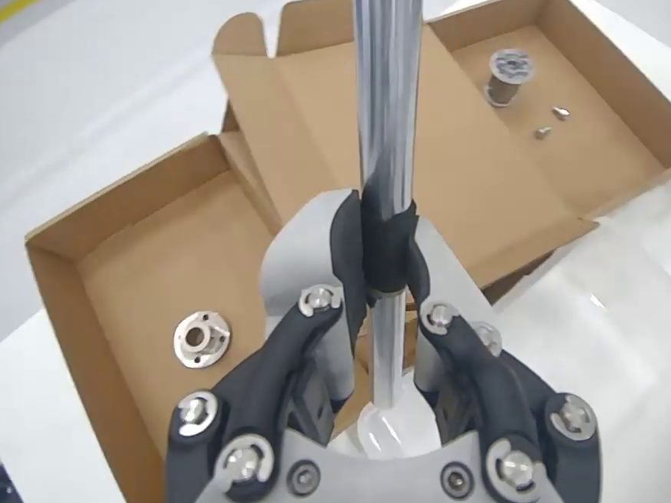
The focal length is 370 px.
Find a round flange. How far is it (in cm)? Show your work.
Location: (202, 338)
Edges: (175, 355), (227, 324)
Size in pixels = √((227 - 175)² + (355 - 324)²) = 61 px
Physical size ≈ 6.0 cm
Depth = focal length · physical size / size in pixels = 370 · 6.0 / 61 = 36.4 cm
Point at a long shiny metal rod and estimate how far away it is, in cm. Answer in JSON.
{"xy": [387, 8], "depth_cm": 8.6}
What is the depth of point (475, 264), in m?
0.334
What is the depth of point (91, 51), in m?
1.268
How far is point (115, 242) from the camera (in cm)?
41.4
